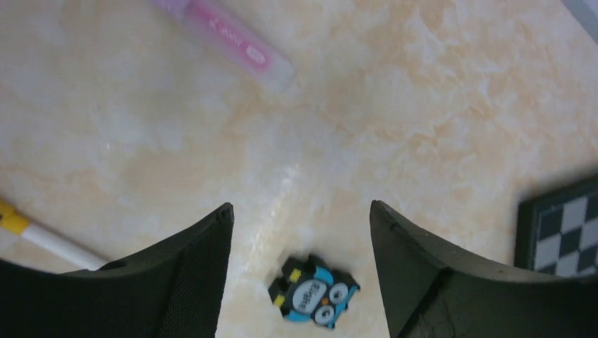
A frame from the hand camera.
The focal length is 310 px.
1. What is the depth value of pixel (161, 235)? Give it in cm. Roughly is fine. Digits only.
21
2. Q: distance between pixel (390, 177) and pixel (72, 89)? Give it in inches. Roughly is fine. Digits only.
9
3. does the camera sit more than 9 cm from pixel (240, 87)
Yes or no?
Yes.
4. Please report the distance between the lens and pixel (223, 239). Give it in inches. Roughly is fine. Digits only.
5
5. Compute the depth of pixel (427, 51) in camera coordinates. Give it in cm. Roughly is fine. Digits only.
24
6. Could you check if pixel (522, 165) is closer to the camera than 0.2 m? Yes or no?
No.
